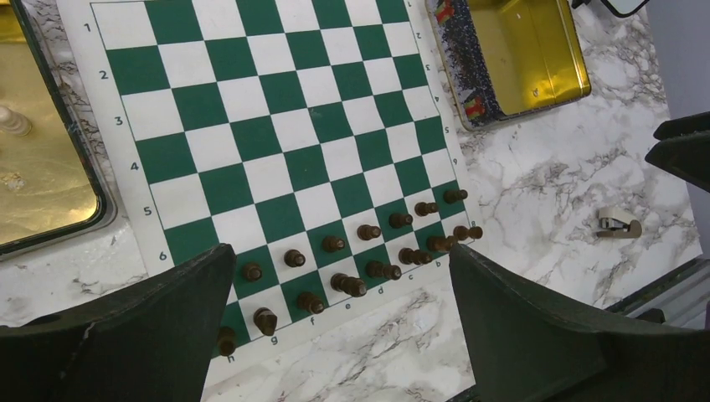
Relative to my fingers, the chessboard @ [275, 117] is on my left.
